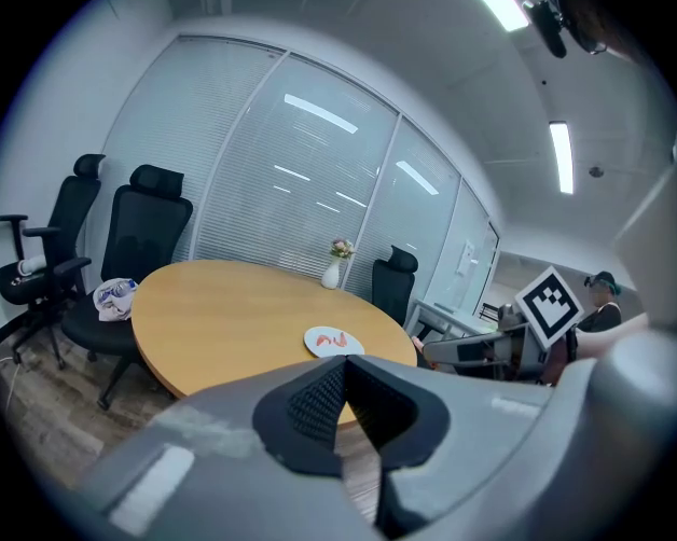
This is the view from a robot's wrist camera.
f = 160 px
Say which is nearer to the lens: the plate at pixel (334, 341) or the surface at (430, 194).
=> The plate at pixel (334, 341) is the nearer one.
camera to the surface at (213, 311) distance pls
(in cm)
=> Depth: 32.9cm.
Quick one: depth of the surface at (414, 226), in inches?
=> About 54.7in from the camera.
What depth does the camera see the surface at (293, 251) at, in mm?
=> Approximately 1068mm.
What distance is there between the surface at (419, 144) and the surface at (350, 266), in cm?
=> The distance is about 134.3cm.
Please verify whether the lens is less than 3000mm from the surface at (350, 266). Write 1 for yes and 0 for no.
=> 1
